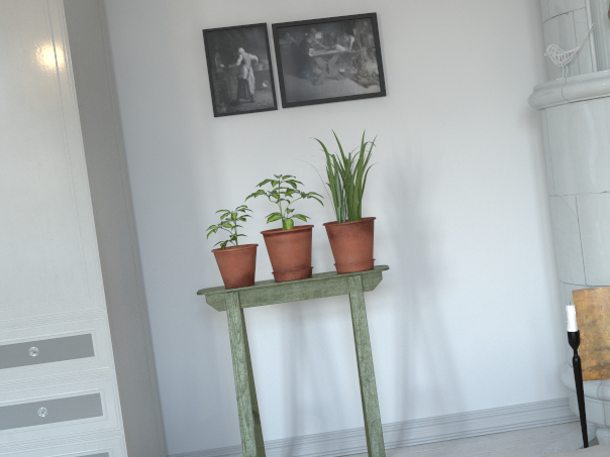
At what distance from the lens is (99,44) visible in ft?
10.8

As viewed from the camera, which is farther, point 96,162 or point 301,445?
point 301,445

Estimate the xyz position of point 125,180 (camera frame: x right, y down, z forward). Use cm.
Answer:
(-67, -18, 343)

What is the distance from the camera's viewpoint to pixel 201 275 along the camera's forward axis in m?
3.60

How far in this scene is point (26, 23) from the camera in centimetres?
281

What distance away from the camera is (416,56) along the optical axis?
355 cm

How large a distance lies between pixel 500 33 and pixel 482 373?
138cm

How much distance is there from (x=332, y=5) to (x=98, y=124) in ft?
3.49

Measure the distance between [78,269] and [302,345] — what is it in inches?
42.7

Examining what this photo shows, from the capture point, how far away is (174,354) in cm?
362

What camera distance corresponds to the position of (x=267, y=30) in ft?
11.6

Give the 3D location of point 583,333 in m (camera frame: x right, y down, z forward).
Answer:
(0.94, 0.36, 2.97)

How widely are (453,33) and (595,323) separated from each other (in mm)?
1308

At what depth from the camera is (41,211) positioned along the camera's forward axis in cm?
285

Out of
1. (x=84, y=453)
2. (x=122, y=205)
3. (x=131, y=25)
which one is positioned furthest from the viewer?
(x=131, y=25)

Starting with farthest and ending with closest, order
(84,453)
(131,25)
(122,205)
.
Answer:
(131,25) > (122,205) > (84,453)

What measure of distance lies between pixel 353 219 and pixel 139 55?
3.72ft

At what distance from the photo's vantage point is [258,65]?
3546mm

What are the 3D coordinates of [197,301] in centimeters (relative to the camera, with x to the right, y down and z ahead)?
(-42, 29, 361)

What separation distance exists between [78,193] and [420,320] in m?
1.48

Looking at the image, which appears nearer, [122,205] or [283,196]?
[122,205]

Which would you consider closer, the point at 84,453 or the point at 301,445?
the point at 84,453

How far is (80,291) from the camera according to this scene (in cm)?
286
